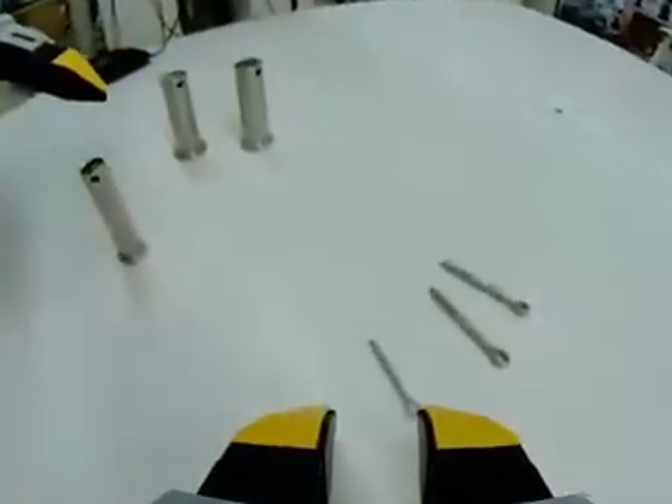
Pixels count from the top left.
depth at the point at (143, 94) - 36.1 centimetres
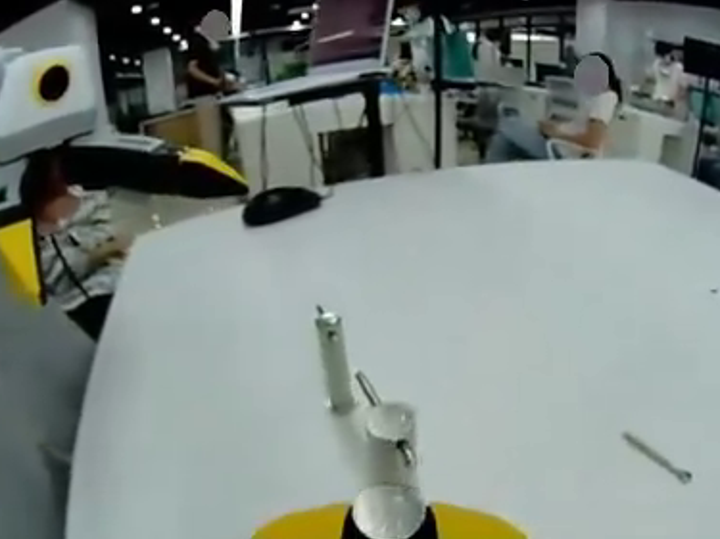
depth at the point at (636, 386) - 22.1 centimetres
